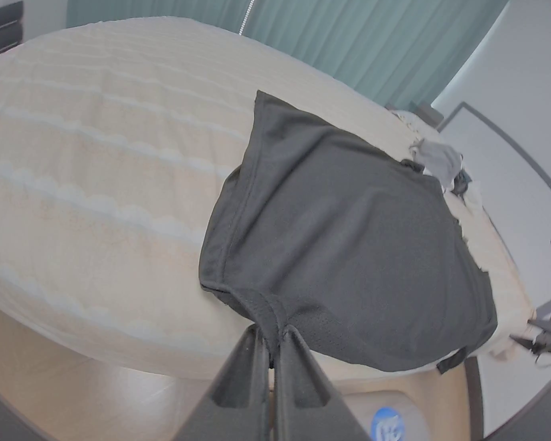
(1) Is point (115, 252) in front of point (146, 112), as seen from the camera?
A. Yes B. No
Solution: A
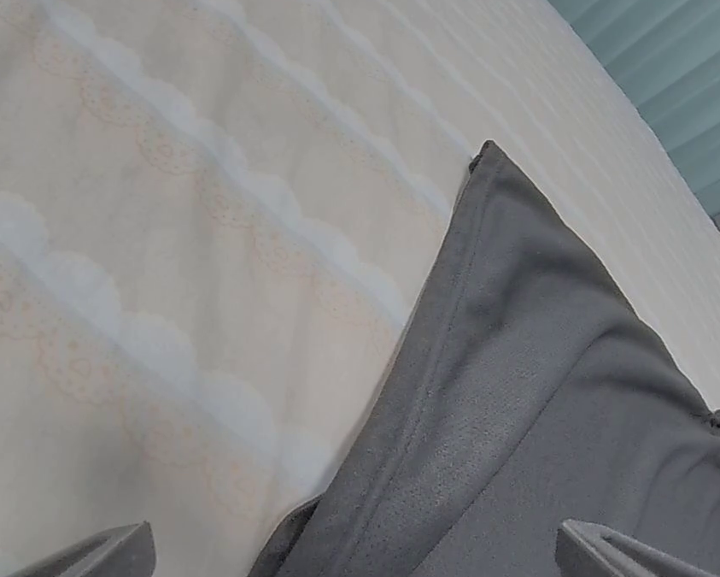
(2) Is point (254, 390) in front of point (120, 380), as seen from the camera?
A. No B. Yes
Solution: A
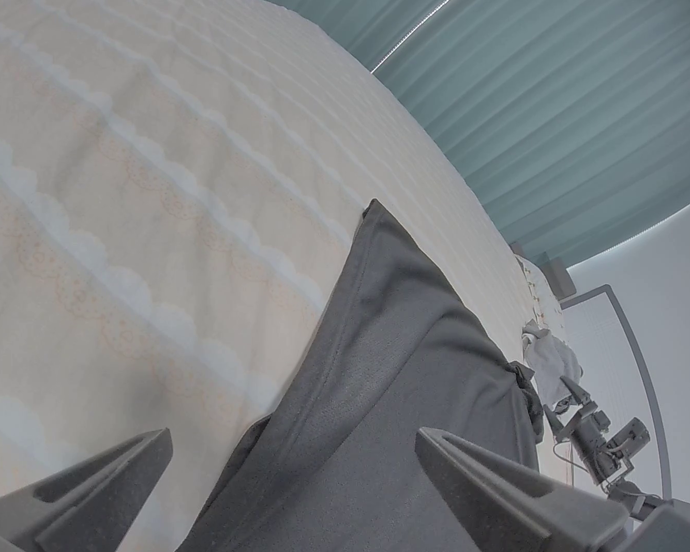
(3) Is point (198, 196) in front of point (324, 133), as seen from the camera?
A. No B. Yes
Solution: B
